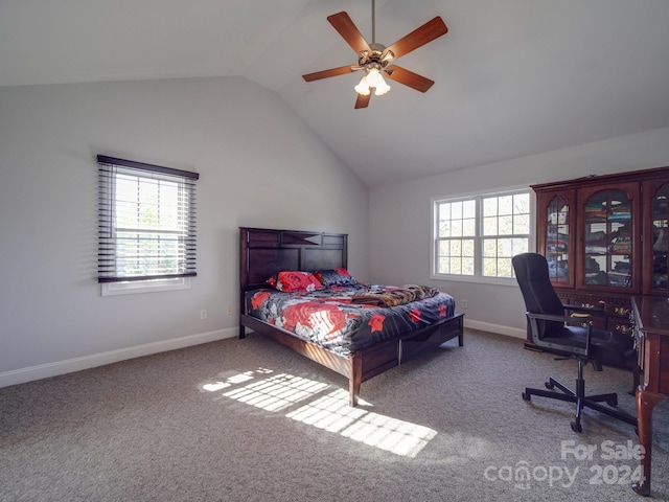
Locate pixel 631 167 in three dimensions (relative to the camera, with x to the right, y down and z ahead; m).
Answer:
(3.28, -0.92, 3.19)

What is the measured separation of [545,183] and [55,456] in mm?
4985

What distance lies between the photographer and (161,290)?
333 centimetres

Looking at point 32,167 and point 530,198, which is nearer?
point 32,167

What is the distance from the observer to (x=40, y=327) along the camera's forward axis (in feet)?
8.57

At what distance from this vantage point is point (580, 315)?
9.90 ft

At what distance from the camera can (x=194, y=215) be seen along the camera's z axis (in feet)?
11.7

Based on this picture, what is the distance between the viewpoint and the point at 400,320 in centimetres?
263

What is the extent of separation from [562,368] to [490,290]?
145 centimetres

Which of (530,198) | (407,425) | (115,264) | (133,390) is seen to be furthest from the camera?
(530,198)

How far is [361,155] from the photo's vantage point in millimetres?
5000

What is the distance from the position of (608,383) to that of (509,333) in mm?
1370

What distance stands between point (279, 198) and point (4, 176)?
9.17 ft

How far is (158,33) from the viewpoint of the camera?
2.37m

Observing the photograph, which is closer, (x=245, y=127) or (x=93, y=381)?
(x=93, y=381)

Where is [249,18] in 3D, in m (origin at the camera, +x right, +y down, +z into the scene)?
(-0.77, -2.11, 2.62)

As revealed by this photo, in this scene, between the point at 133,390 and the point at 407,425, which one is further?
the point at 133,390

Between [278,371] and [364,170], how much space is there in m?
3.86

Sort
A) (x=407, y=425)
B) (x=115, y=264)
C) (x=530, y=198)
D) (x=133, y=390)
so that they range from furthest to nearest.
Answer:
(x=530, y=198), (x=115, y=264), (x=133, y=390), (x=407, y=425)

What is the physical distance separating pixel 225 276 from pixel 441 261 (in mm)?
3391

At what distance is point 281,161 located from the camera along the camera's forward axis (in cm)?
446

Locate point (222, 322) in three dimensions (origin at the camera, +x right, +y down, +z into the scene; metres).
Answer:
(-1.50, 0.96, 3.85)

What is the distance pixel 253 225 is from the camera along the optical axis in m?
4.14
